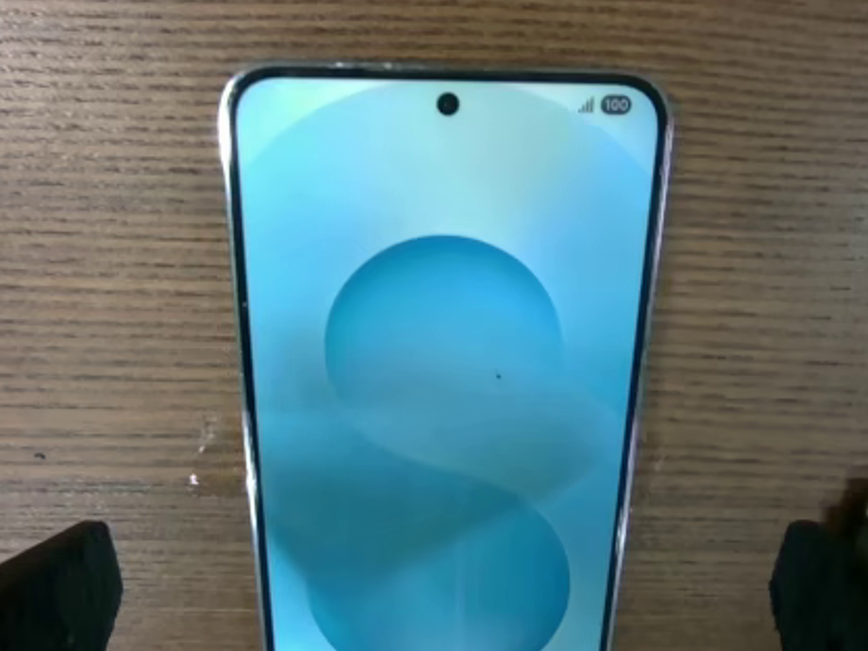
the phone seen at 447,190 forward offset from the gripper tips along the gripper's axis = 4 cm.
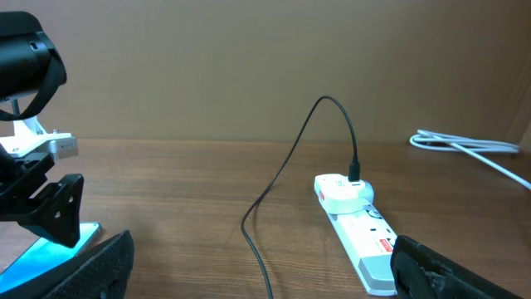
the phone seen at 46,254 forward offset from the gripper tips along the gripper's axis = 17 cm.
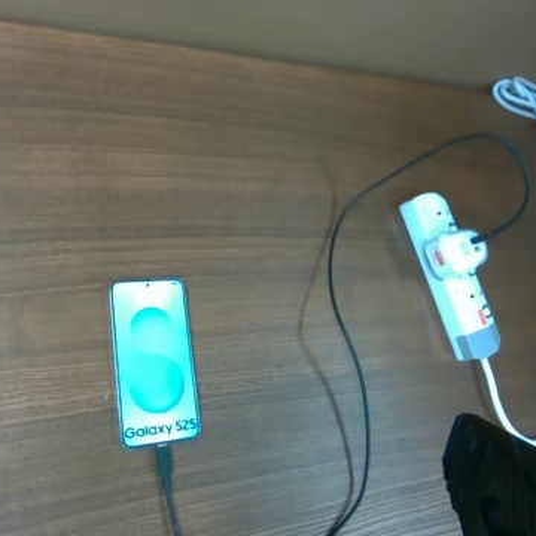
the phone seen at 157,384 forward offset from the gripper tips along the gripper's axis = 27 cm.
